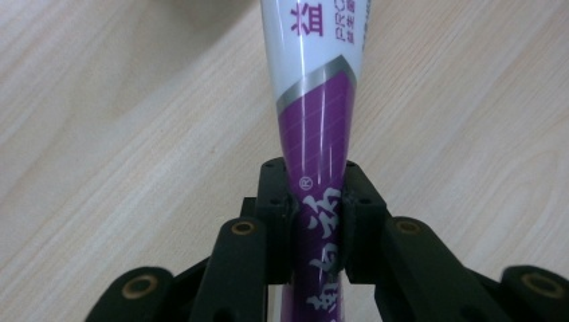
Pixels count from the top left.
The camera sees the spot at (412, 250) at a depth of 6 centimeters.
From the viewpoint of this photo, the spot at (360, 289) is 14 centimeters away.
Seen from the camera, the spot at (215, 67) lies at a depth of 14 centimeters.
